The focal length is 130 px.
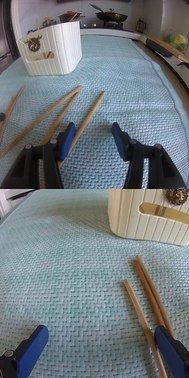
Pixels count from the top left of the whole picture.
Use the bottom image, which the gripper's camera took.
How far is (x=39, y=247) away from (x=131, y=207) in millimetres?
151

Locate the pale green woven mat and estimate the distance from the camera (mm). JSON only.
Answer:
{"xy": [60, 269], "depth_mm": 158}

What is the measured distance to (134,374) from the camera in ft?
0.287

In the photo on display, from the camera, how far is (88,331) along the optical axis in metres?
0.113

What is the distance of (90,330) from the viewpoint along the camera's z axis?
0.114m

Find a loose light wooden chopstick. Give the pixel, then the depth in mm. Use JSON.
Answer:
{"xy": [143, 319], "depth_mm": 118}

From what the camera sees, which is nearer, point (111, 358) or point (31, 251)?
point (111, 358)

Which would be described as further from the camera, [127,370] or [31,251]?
[31,251]

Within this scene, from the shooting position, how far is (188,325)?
108mm

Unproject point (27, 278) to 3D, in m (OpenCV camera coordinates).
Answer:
(-0.088, -0.008, 0.152)

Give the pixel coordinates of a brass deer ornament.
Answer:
[176, 193]

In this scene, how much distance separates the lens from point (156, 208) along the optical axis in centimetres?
14.3

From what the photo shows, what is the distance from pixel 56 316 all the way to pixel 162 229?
0.646 ft

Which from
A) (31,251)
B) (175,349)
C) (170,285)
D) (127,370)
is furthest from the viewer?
(31,251)

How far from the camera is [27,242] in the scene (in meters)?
0.198

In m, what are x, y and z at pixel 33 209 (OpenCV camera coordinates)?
(-0.182, -0.220, 0.298)

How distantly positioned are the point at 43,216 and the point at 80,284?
22.2 centimetres

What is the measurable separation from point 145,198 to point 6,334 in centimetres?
23.8

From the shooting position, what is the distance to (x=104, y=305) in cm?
12.9

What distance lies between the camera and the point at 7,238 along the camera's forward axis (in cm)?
21.7
